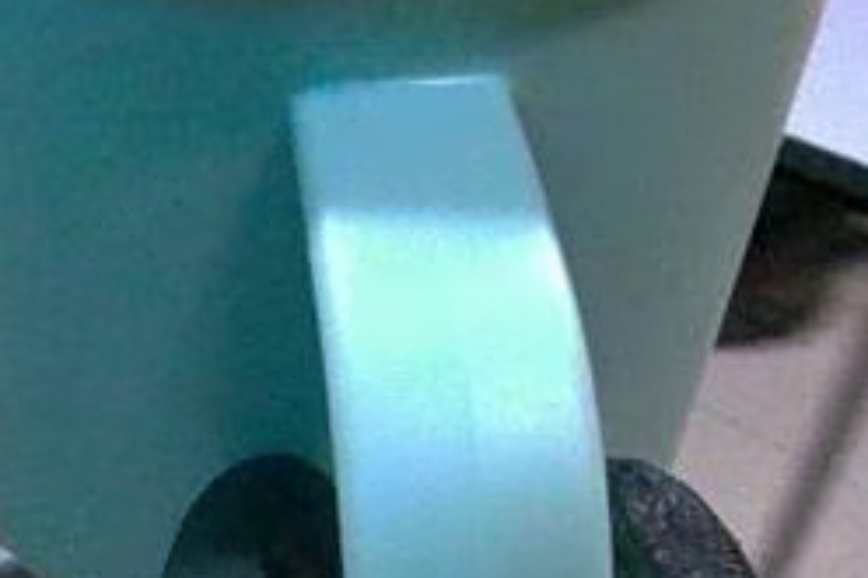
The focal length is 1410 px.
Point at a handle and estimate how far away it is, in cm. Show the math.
Position in the image: (470, 457)
Edges: (336, 482), (601, 455)
Size in pixels = √((601 - 336)² + (482 - 455)²) = 266 px
Real size ≈ 1.2 cm
Depth = focal length · real size / size in pixels = 1410 · 1.2 / 266 = 6.4 cm
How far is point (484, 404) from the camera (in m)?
0.064
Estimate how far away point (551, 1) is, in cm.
7.5
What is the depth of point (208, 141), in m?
0.081
